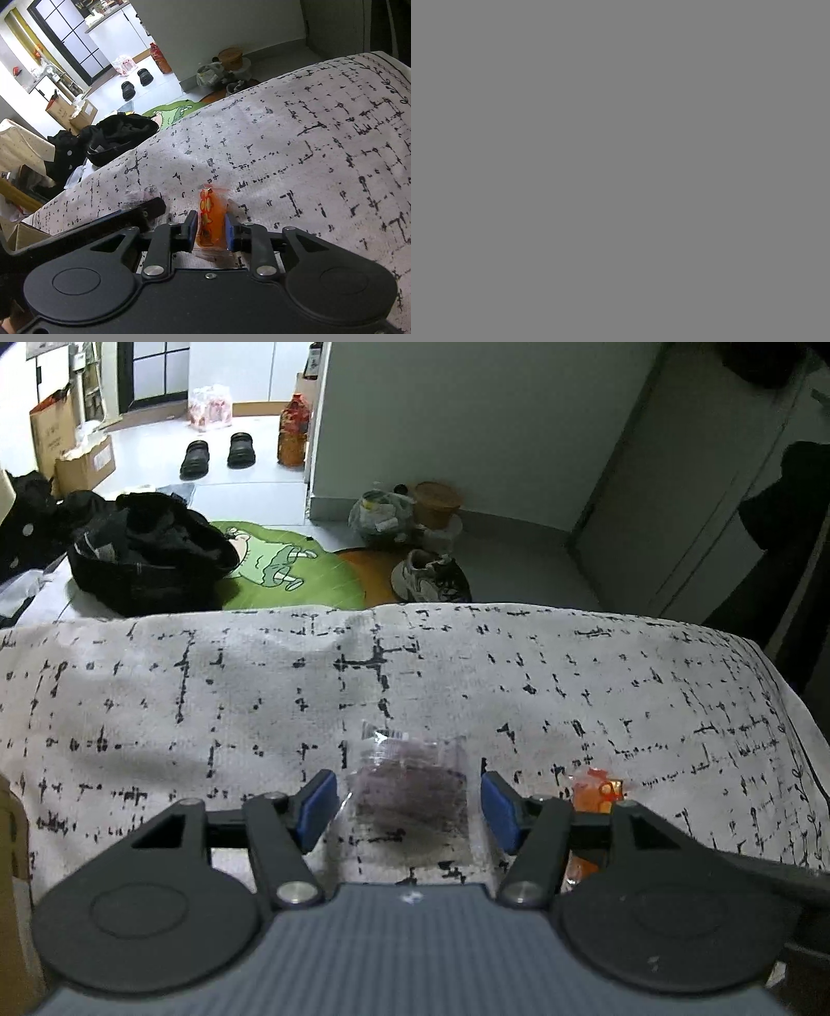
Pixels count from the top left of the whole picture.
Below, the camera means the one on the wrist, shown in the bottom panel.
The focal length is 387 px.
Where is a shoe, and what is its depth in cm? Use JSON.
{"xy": [431, 581], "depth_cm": 80.3}
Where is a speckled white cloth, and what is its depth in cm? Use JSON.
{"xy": [207, 706], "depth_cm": 15.7}
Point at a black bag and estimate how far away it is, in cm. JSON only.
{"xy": [151, 560], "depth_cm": 61.1}
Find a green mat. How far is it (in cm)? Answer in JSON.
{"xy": [281, 570], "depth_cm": 87.4}
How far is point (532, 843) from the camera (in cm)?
7.5
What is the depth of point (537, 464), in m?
0.99
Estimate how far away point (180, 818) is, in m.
0.08
